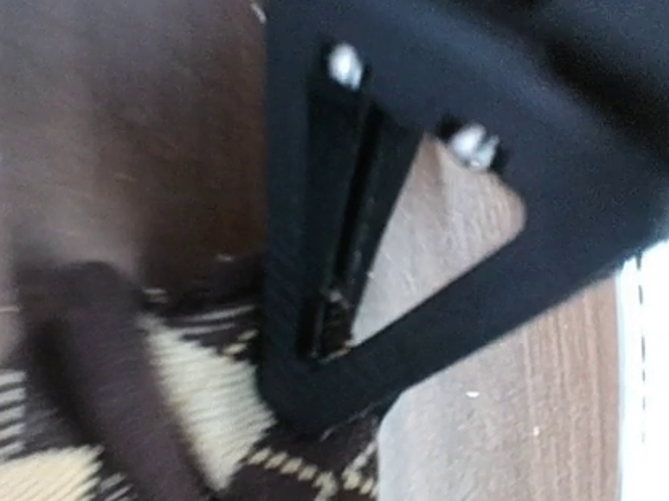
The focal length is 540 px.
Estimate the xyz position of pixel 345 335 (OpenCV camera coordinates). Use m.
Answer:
(0.002, 0.017, 0.105)

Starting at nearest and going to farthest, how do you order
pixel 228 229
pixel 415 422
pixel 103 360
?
pixel 103 360 → pixel 228 229 → pixel 415 422

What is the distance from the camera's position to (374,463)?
0.100 meters

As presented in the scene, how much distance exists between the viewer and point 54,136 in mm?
97

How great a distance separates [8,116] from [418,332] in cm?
8.7

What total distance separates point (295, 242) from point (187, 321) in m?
0.030

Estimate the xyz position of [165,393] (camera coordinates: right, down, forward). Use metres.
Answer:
(-0.032, 0.027, 0.097)

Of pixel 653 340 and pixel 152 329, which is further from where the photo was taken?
pixel 653 340

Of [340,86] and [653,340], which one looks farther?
[653,340]

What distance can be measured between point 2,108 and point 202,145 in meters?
0.043

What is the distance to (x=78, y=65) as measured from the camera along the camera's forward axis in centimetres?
10.0

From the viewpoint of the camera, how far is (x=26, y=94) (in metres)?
0.094

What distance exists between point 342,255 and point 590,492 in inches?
5.83

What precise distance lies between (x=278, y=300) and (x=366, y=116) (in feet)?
0.119

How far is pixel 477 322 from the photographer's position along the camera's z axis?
0.221ft

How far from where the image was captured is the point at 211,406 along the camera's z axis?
3.89 inches

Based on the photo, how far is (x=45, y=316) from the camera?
9.3 cm

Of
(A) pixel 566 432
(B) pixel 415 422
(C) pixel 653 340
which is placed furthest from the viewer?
(C) pixel 653 340

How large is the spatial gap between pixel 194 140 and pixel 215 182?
0.033ft

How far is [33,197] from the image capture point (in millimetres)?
94

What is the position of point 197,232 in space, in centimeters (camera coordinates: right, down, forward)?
(-2.8, -0.4, 11.1)

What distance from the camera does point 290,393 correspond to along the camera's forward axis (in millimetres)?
95
